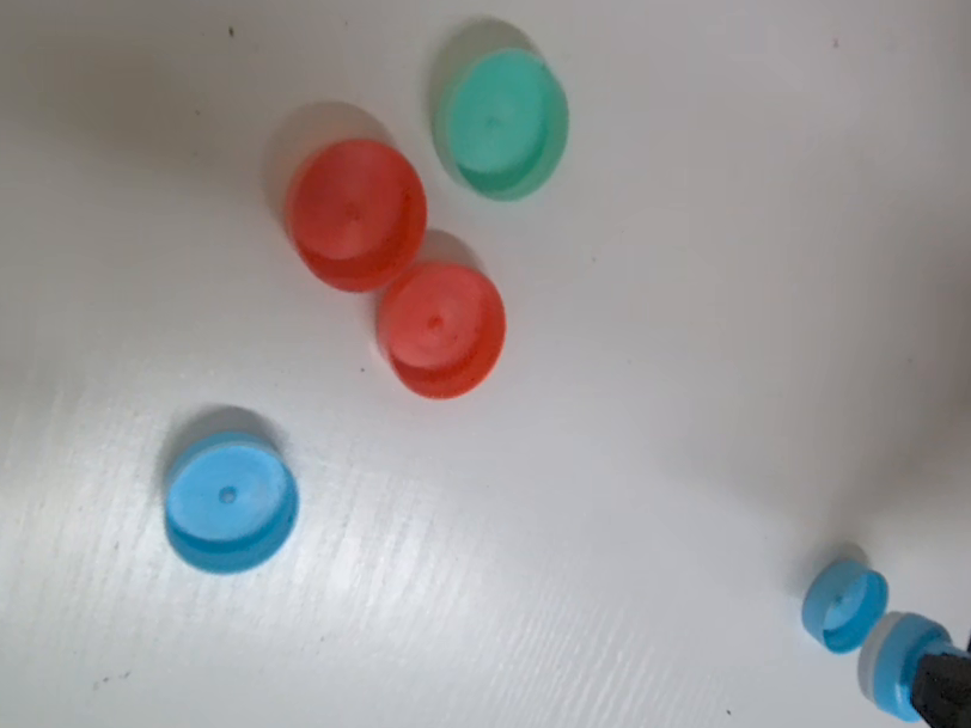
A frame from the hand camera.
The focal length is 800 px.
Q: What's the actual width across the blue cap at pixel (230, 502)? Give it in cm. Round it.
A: About 3 cm
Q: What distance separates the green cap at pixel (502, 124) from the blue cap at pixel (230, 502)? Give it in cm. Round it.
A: About 9 cm
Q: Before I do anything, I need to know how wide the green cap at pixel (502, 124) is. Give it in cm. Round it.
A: About 3 cm
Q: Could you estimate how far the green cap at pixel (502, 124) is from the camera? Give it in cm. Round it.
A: About 16 cm
